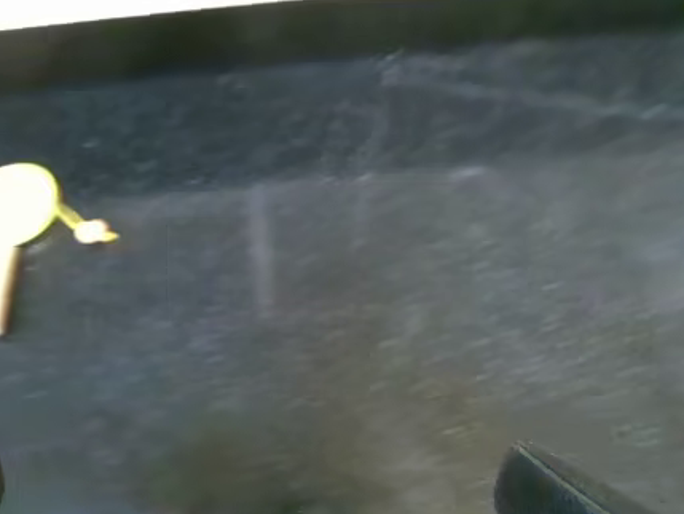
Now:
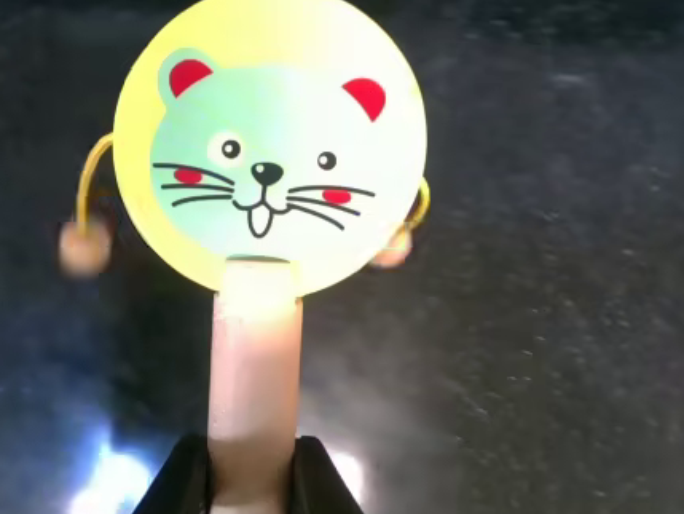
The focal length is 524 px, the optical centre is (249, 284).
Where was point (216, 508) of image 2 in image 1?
moved
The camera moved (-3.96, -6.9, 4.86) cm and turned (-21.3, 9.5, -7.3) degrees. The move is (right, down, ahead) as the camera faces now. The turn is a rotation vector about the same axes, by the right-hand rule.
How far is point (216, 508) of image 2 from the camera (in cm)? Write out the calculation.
Match in image 1: it moved, so can't triangulate
Depth by eye ≈ 7.7 cm
